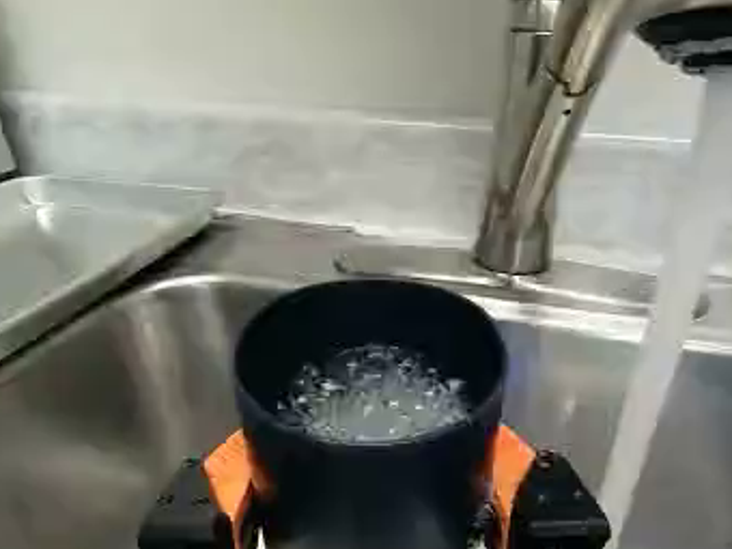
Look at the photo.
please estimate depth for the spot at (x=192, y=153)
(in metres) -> 0.503
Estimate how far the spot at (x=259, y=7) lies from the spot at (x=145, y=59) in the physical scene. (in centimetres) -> 12.7
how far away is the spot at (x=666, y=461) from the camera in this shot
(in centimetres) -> 33.6
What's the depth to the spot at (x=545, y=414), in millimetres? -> 352
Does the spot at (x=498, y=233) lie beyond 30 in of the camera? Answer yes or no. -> No.
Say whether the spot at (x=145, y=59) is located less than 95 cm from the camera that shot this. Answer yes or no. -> Yes.
